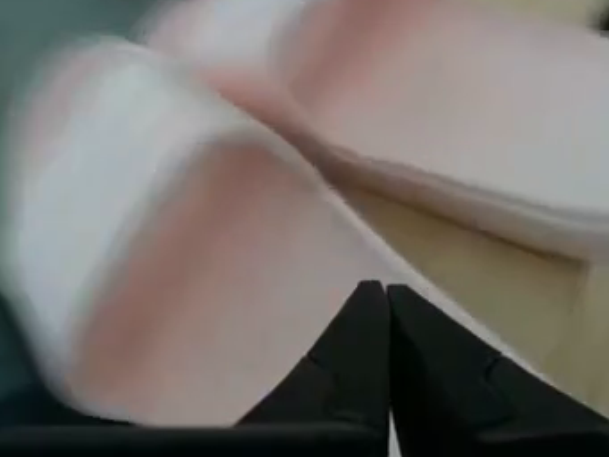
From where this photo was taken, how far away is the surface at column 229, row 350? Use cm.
Estimated at 17.3cm.

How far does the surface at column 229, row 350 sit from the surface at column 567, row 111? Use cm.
Around 13.3cm, point to point.

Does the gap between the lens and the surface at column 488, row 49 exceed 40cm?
No

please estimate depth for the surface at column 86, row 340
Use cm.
15.4cm, roughly.

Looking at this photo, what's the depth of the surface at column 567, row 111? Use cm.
The surface at column 567, row 111 sits about 18.6cm away.

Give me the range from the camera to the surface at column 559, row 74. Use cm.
About 19.5cm from the camera.

